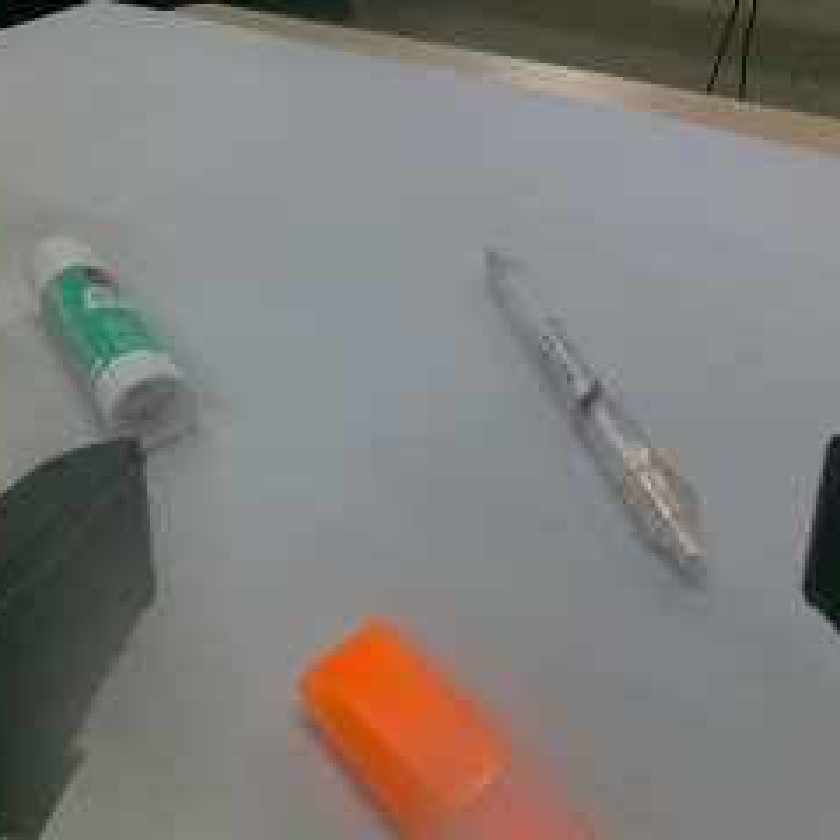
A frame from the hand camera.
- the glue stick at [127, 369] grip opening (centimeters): 2.2
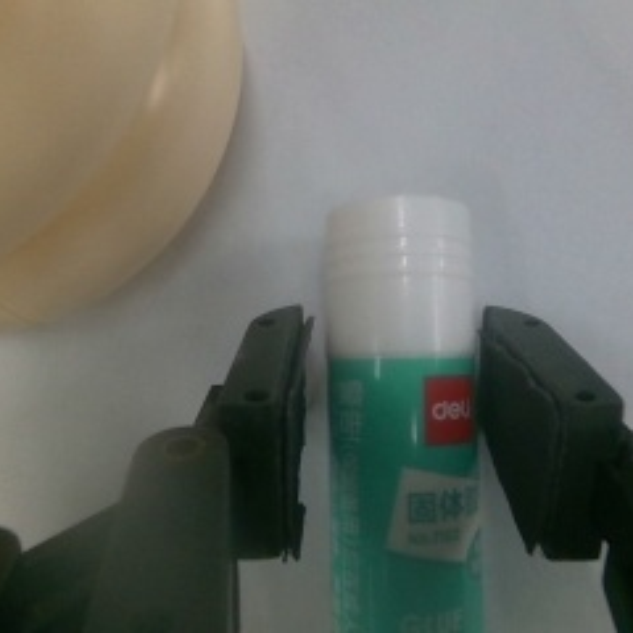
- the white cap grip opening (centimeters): 2.0
